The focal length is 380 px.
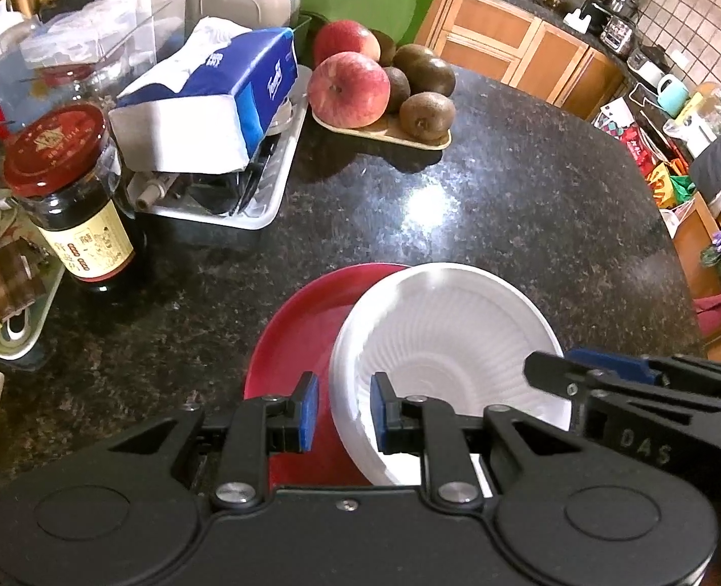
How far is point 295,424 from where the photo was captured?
0.333ft

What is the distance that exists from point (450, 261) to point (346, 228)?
0.096m

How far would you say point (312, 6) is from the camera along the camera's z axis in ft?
1.530

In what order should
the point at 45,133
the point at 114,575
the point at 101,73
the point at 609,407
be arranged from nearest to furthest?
1. the point at 114,575
2. the point at 609,407
3. the point at 45,133
4. the point at 101,73

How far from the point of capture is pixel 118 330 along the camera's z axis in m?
0.233

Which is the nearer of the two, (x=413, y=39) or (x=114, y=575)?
(x=114, y=575)

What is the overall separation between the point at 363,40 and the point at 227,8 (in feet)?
0.556

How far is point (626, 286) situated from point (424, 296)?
0.338m

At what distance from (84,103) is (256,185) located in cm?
16.6

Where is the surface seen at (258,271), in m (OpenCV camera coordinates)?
(-0.077, -0.016, 0.282)

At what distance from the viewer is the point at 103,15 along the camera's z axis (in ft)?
0.566

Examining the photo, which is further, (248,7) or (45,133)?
(248,7)

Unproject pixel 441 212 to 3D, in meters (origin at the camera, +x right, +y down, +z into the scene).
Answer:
(0.078, -0.077, 0.354)

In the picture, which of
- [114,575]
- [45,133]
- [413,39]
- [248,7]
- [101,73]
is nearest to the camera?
[114,575]

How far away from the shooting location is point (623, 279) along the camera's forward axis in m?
0.385

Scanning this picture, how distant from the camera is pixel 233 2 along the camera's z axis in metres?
0.323

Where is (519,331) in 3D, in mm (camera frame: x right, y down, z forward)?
(95, 23, 211)

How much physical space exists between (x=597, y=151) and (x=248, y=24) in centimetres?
57.6

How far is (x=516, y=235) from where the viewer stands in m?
0.365

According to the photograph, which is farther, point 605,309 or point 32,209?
point 605,309

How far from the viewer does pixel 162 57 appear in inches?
10.48

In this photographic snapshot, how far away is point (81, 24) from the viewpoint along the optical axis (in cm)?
16.0

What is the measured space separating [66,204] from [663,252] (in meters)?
0.692
